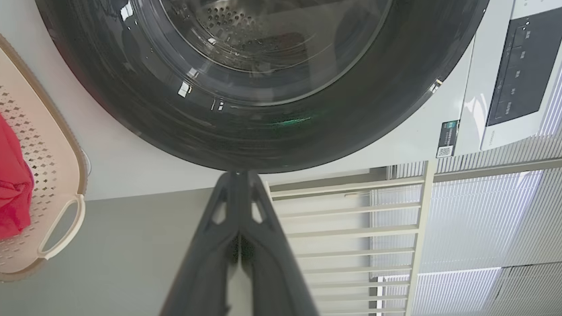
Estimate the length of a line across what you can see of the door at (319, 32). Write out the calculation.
Actual span ≈ 49.6 cm
Opposite edges: (50, 32), (475, 32)
Apparent span = 475 - 50 = 425 px
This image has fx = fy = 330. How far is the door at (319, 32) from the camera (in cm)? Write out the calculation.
Distance = focal length · actual span / apparent span = 330 · 49.6 / 425 = 38.5 cm
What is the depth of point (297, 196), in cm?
190.2
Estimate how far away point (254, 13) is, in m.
0.435
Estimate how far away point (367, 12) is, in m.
0.393
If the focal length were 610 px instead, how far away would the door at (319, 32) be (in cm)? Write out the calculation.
Distance = focal length · actual span / apparent span = 610 · 49.6 / 425 = 71.2 cm
